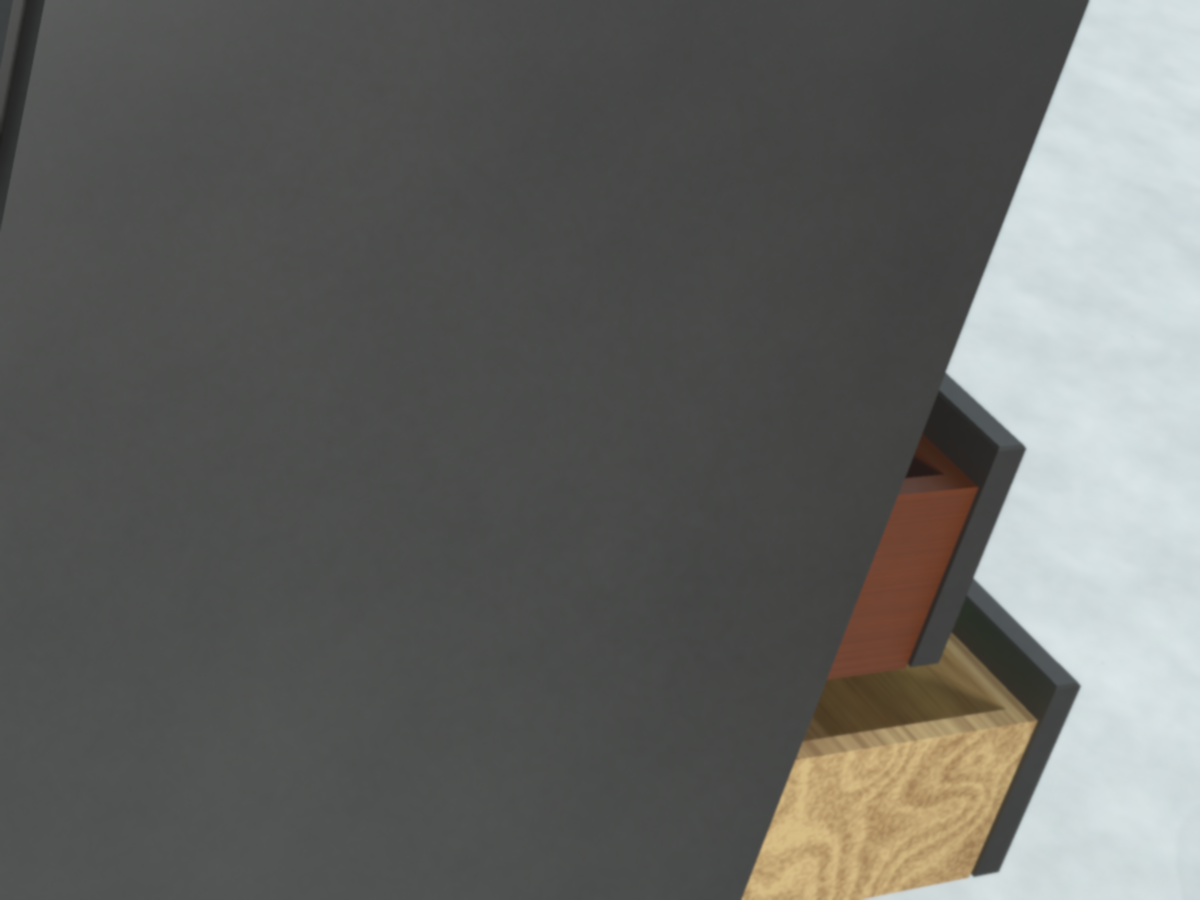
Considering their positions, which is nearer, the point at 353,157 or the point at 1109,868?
the point at 353,157

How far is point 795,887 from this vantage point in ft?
3.253

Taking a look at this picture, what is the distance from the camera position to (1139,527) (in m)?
1.563

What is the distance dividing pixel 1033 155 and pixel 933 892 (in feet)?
2.767

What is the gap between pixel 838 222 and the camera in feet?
2.551

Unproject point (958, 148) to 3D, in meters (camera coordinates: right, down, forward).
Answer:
(0.096, -0.081, 0.785)

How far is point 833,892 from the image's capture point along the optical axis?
1005mm

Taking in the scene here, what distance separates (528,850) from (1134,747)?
22.90 inches

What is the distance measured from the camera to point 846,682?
1082mm

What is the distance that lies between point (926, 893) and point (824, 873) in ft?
0.821

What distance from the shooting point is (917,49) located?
0.756 m

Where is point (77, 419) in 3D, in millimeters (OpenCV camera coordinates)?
(-122, -7, 682)

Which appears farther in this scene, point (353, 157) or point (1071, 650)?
point (1071, 650)

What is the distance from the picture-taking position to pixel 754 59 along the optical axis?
0.728 m

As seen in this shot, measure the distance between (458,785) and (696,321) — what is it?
0.512ft

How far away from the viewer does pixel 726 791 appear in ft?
2.943

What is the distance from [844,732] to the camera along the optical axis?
1.085m

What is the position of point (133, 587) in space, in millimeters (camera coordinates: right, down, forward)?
(-115, 34, 721)

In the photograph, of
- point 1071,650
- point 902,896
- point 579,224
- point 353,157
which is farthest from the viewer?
point 1071,650

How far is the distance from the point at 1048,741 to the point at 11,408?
46.6 centimetres

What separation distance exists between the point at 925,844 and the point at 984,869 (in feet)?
0.121

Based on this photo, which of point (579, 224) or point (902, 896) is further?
point (902, 896)

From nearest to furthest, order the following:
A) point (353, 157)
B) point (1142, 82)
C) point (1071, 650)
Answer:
point (353, 157), point (1071, 650), point (1142, 82)
